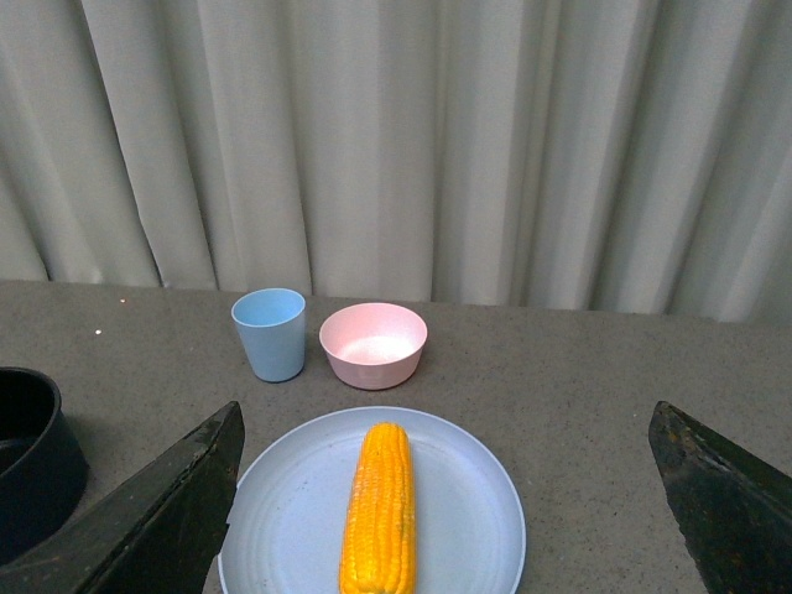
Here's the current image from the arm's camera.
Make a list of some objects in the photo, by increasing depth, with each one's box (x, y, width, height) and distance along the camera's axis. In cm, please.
yellow corn cob: [339, 422, 77, 172]; 32.4 cm
black container: [0, 368, 88, 196]; 37.2 cm
white plate: [219, 407, 307, 187]; 39.4 cm
blue cup: [231, 288, 75, 94]; 57.1 cm
gray curtain: [0, 0, 792, 323]; 58.2 cm
pink bowl: [319, 303, 109, 87]; 60.5 cm

